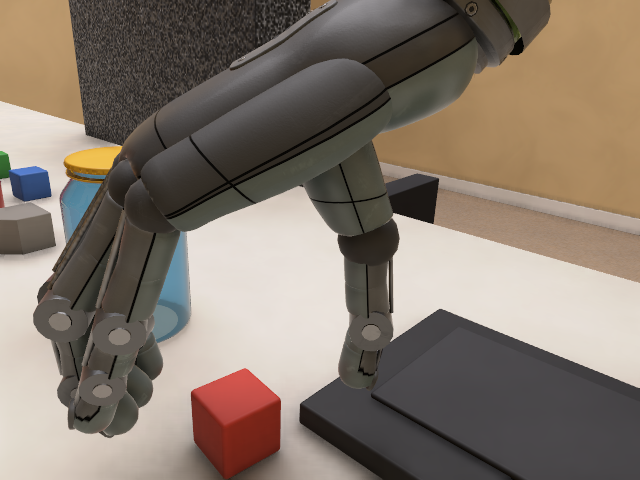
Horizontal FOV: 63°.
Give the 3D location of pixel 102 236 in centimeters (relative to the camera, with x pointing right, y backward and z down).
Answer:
(-7.1, -17.1, -0.1)

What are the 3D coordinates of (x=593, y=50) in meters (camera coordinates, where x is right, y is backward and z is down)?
(1.449, -2.754, -1.004)

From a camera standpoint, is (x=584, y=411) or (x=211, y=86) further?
(x=584, y=411)

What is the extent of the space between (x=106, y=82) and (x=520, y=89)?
8.926 feet

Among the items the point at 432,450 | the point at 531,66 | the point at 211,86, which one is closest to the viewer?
the point at 211,86

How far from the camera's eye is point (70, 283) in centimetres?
17.6

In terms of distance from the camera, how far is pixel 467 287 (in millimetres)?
448

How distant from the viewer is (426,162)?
3.582 metres

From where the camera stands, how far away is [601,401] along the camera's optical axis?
28.4 centimetres

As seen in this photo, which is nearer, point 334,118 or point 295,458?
point 334,118

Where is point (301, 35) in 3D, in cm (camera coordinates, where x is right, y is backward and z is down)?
(-0.6, -15.7, -6.2)

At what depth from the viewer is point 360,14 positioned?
14.9 centimetres

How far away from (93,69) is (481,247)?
74.3 cm

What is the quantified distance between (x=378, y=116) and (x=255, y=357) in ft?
0.757

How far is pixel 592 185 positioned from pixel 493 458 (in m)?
3.081

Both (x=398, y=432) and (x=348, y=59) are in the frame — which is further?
(x=398, y=432)

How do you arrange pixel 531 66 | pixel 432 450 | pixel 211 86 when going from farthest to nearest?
pixel 531 66
pixel 432 450
pixel 211 86

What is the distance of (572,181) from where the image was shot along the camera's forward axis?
2.992m

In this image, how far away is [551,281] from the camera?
46.6 centimetres

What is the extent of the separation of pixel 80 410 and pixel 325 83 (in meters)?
0.138

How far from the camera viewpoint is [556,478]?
0.233m

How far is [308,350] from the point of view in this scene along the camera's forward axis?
35.0 cm

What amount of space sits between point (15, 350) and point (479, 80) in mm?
3264
